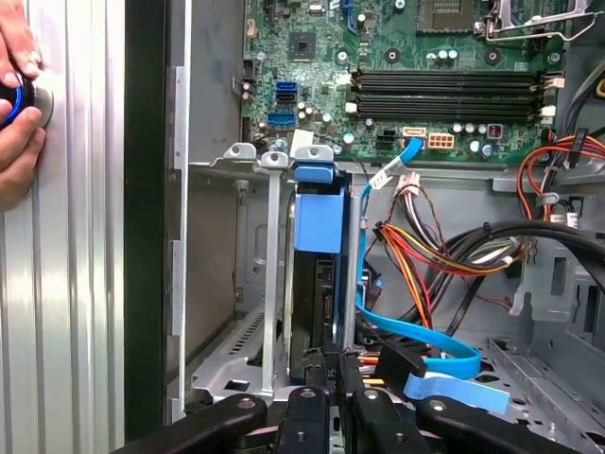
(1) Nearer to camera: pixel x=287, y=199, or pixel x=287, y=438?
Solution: pixel x=287, y=438
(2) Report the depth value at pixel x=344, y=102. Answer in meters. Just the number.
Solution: 0.302
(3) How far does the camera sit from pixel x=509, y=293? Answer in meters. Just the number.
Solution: 0.314
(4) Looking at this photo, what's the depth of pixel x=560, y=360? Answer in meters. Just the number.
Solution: 0.265
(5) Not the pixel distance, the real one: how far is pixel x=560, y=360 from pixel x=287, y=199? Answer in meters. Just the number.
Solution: 0.235
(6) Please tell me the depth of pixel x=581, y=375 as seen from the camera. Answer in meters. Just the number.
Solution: 0.241
